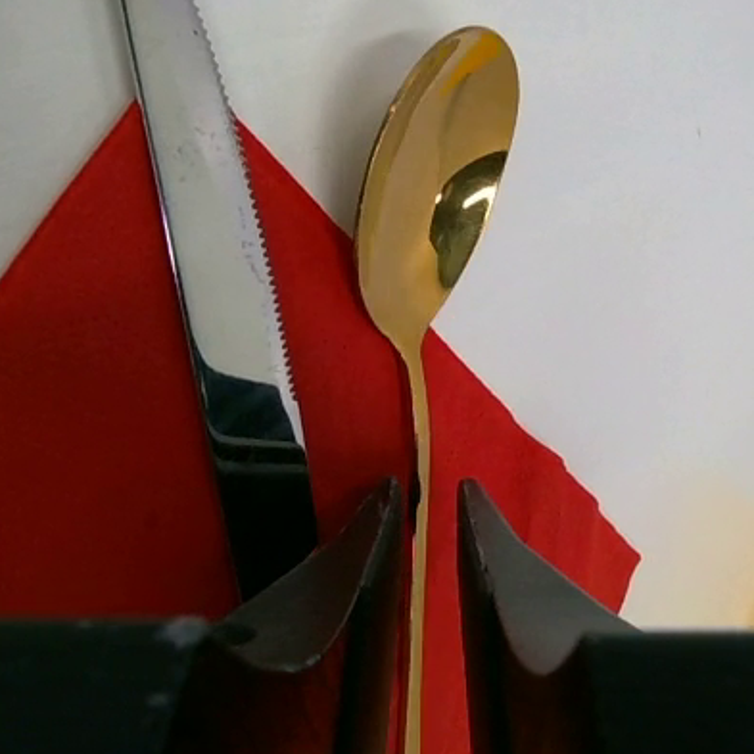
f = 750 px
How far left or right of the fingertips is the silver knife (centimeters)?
3.1 left

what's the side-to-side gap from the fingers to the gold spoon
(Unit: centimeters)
0.5 right

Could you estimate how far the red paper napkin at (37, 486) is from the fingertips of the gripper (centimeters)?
7.1

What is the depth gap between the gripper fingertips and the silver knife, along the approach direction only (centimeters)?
0.9

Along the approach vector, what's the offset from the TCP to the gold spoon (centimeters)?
3.7

